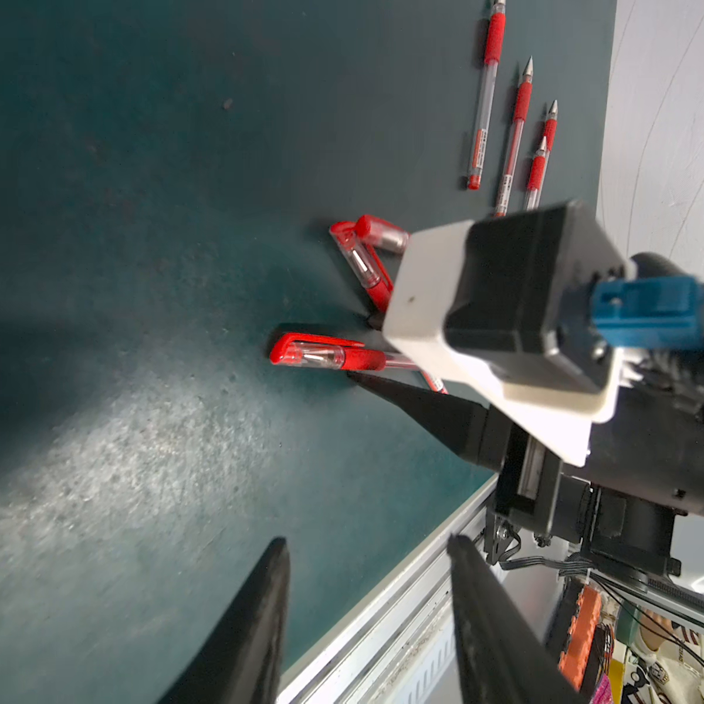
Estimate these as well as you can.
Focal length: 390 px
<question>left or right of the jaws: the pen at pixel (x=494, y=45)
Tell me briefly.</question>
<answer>Right, no doubt.</answer>
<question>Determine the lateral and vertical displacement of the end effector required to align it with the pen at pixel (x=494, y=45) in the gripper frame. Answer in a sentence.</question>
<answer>Go 8.7 centimeters right and 13.6 centimeters up.</answer>
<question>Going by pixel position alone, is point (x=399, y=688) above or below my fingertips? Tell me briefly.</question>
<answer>Point (x=399, y=688) appears below the fingertips in the shot.</answer>
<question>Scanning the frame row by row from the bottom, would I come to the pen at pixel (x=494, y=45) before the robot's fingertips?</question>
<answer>No.</answer>
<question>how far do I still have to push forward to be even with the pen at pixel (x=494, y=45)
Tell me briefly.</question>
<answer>26.8 centimeters.</answer>
